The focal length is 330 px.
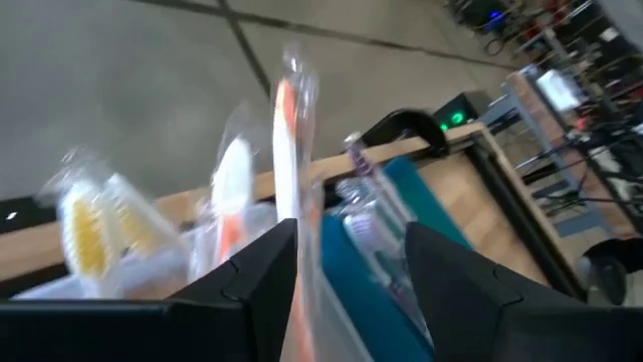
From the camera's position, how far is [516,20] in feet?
16.645

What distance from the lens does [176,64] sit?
56.17 inches

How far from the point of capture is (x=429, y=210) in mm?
283

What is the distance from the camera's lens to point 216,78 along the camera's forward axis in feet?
5.017

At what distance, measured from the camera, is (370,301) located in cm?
19.6

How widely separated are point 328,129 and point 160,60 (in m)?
0.888

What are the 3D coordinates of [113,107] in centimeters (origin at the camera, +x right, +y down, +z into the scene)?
(-75.6, -27.5, 115.7)

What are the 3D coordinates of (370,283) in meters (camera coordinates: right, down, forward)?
(0.028, 0.059, 0.194)

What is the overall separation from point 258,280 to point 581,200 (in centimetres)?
158.6

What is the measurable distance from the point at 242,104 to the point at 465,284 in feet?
5.215

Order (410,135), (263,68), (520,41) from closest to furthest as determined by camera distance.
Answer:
(410,135) → (263,68) → (520,41)

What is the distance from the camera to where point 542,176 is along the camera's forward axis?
2332 mm

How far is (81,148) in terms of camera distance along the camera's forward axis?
3.377 ft

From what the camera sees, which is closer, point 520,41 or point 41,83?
point 41,83

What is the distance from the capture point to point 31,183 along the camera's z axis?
2.982ft

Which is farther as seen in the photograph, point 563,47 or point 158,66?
point 563,47

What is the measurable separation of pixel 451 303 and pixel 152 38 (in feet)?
5.522

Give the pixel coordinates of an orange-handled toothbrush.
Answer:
(288, 151)
